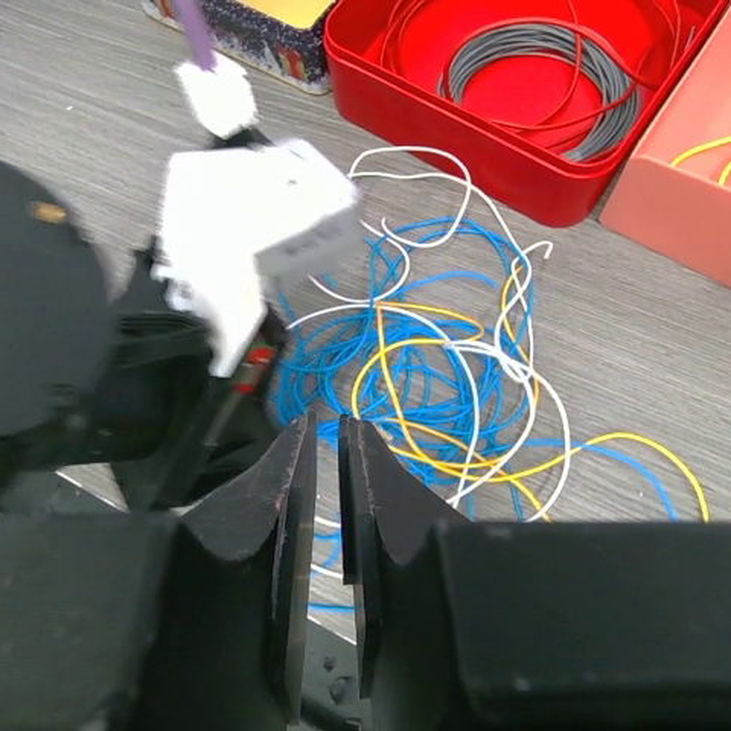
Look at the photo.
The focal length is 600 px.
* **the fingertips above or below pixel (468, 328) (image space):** below
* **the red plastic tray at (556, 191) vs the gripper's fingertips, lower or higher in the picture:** higher
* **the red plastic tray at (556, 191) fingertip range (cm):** 24
